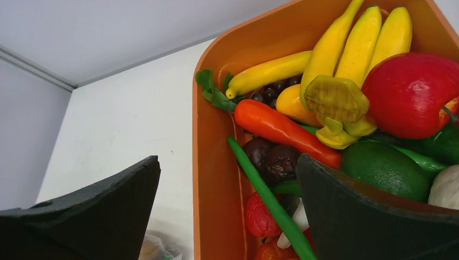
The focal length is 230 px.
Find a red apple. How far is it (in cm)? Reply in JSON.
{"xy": [411, 92], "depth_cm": 19.1}
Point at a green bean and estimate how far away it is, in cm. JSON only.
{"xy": [265, 189], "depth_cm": 28.1}
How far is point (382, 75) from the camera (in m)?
0.208
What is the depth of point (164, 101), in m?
0.597
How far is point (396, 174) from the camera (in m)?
0.211
